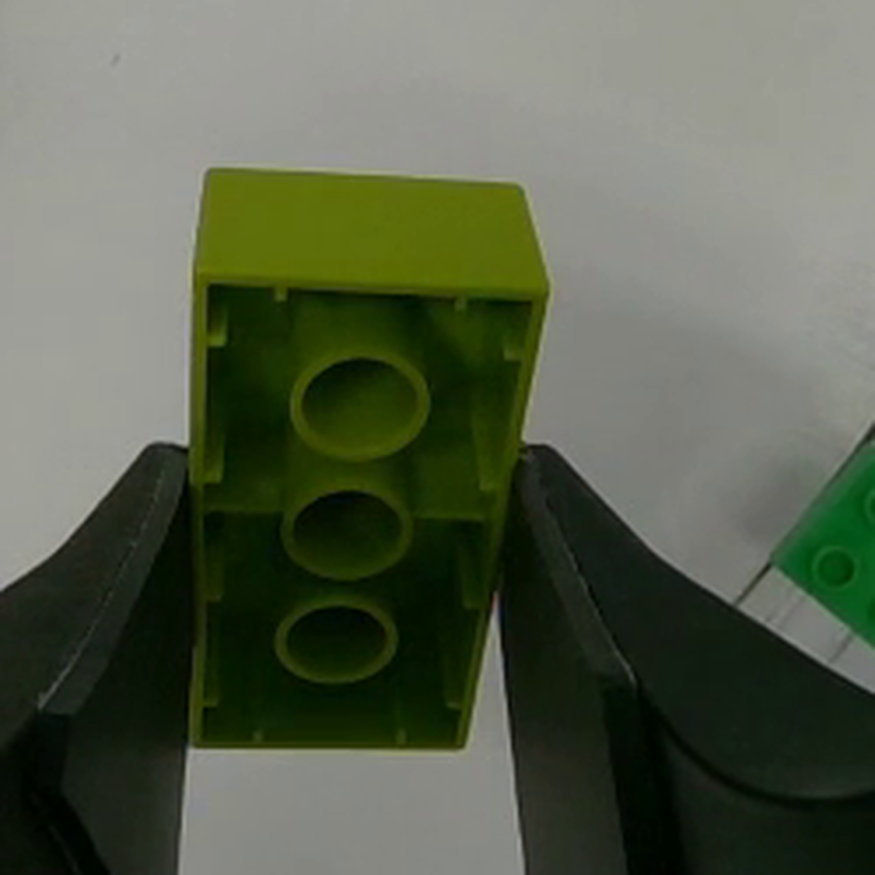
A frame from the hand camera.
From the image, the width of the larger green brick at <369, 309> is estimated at 3 cm.
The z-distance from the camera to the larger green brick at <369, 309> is 13 cm.
